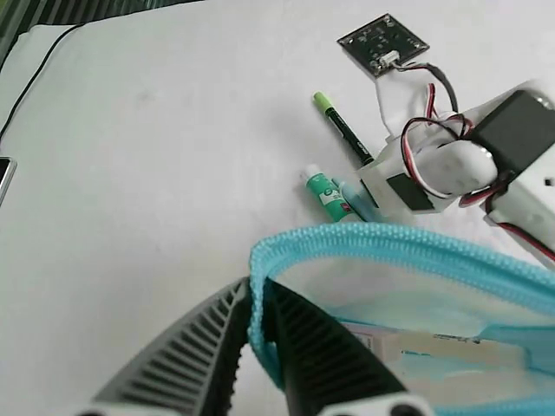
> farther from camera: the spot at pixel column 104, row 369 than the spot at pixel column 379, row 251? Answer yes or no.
Yes
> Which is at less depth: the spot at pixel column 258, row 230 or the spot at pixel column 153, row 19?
spot at pixel column 258, row 230
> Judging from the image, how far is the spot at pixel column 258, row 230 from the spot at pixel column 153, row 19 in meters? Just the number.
0.295
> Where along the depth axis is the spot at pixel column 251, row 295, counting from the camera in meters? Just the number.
0.128
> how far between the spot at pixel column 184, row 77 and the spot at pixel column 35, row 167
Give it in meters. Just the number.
0.174
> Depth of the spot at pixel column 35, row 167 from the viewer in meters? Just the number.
0.397
